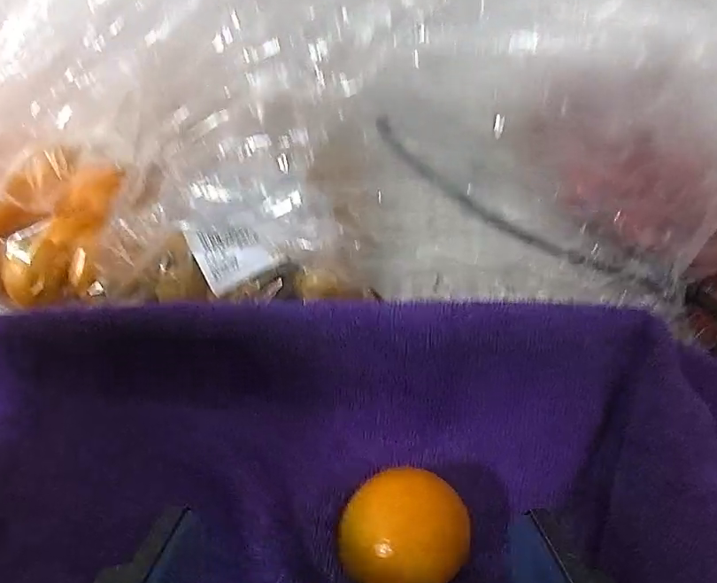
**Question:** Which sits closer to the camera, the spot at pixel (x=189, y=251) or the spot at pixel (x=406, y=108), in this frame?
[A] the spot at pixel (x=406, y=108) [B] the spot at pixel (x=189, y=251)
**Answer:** [A]

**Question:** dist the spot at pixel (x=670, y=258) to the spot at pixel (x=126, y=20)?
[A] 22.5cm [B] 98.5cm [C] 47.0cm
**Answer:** [A]

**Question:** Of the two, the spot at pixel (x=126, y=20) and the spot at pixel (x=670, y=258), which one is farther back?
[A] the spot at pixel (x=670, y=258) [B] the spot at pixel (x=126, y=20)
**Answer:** [B]

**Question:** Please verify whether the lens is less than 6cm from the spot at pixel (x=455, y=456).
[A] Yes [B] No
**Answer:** [B]

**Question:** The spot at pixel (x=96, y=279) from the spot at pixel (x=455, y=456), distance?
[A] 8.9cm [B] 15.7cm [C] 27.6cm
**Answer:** [B]

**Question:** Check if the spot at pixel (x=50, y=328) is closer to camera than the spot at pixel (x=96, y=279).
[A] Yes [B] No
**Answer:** [A]

